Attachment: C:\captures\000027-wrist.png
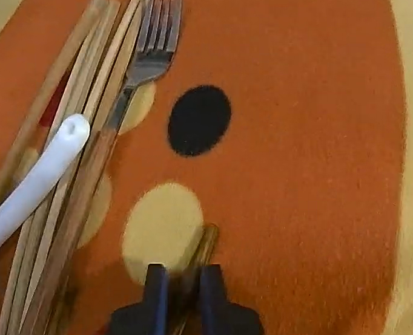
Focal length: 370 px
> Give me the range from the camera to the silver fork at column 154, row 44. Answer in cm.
18.7
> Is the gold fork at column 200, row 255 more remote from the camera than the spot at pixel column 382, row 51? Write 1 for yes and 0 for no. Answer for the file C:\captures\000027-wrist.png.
0
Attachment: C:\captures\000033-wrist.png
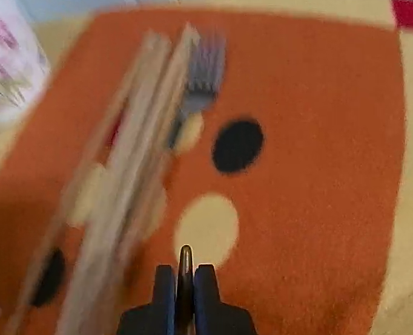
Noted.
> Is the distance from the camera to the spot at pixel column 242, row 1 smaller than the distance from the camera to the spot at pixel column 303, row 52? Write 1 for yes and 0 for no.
0
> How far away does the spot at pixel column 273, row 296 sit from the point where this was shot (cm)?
15.6
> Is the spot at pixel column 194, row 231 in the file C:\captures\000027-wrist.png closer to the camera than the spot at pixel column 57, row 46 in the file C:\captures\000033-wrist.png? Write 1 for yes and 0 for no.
1
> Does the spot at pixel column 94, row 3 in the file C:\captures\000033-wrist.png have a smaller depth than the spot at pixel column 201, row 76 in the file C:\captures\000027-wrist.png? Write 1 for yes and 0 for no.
0
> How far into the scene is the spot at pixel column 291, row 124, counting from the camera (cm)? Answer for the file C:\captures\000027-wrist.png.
15.2
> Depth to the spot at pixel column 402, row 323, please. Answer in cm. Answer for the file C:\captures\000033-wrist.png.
13.4
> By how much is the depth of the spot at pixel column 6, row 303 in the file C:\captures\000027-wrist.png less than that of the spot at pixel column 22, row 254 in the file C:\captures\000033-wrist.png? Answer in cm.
6.8
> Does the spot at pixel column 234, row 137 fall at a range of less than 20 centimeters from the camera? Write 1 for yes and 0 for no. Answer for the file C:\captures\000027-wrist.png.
1
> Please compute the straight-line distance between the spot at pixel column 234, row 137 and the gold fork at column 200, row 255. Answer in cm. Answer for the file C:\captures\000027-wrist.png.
5.1
